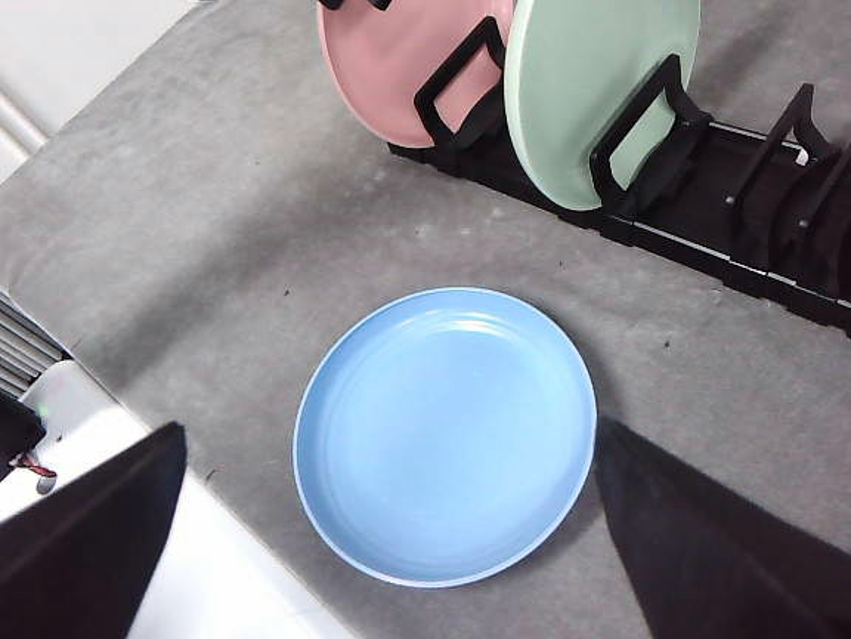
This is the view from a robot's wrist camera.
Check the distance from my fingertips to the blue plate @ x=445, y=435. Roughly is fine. Straight-line range from the fingertips to the blue plate @ x=445, y=435: 32 centimetres.
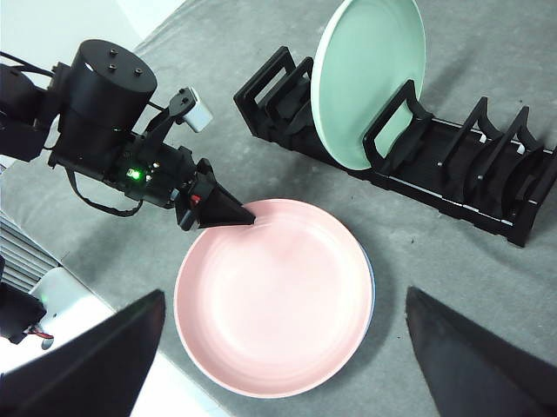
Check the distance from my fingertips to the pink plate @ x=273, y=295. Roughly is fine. Straight-line range from the fingertips to the pink plate @ x=273, y=295: 33 centimetres.
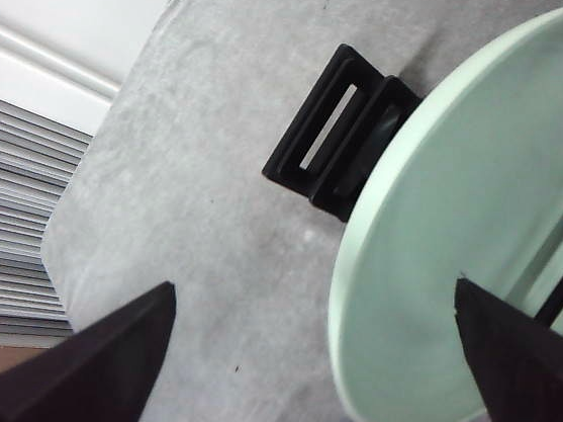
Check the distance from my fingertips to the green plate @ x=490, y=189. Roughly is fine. Straight-line range from the fingertips to the green plate @ x=490, y=189: 10 centimetres.
